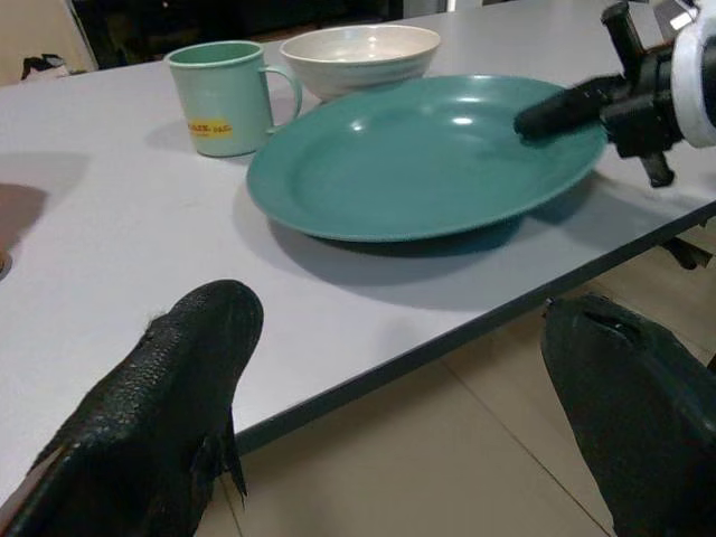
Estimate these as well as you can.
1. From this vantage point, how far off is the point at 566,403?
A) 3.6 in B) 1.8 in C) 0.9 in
A
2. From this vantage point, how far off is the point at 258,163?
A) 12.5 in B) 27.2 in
A
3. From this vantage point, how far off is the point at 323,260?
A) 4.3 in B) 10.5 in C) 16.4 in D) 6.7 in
B
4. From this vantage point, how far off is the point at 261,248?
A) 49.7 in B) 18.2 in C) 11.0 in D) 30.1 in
C
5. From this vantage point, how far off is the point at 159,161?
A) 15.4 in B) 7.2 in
A
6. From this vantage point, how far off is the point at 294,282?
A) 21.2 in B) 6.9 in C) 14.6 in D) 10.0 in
D
